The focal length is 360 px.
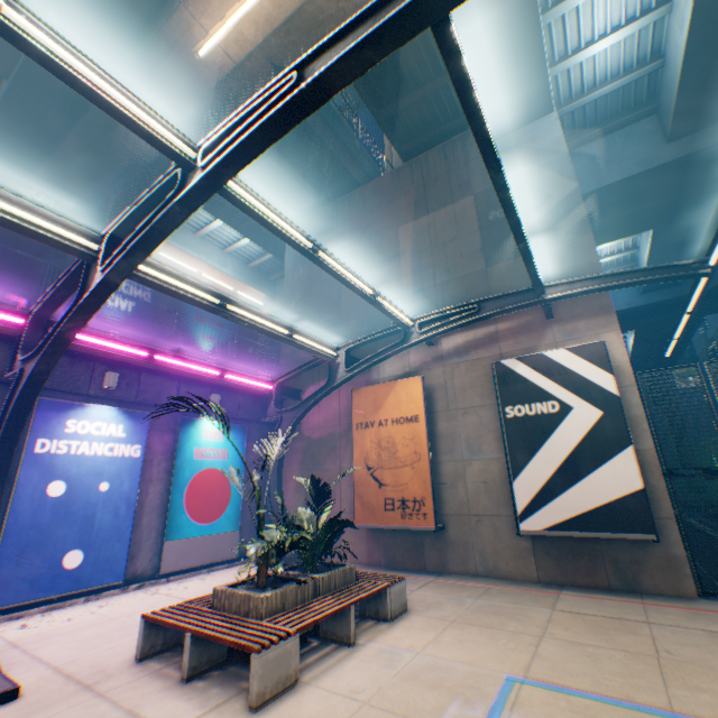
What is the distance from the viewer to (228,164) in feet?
15.6

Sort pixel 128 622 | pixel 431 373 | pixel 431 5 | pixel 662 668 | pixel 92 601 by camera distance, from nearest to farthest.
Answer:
pixel 431 5, pixel 662 668, pixel 128 622, pixel 92 601, pixel 431 373

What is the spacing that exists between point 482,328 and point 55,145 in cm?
1493

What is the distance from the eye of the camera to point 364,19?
3.80 m

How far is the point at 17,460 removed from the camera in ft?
26.3

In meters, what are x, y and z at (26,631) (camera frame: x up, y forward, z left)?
(-5.10, 6.73, 6.24)

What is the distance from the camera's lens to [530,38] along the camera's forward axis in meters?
9.89

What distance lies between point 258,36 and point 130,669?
12499mm

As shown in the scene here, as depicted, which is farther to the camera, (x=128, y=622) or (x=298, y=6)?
(x=298, y=6)

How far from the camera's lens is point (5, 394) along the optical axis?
8078mm

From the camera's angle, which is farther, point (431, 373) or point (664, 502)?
point (431, 373)

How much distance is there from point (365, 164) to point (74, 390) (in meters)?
15.1

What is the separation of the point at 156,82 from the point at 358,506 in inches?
512

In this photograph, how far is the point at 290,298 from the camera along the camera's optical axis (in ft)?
55.4

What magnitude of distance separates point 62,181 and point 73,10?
538 centimetres

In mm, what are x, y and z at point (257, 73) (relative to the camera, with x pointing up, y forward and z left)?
(8351, 10500, 2970)

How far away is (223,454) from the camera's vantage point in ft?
40.2

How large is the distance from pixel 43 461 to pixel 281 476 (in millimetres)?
6461

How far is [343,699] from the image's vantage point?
4.28 m

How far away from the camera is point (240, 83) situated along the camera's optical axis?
10.6 metres

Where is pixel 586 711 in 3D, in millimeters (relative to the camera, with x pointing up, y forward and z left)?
(-3849, 3916, -2478)

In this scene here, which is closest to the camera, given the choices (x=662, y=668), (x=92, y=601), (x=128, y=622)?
(x=662, y=668)
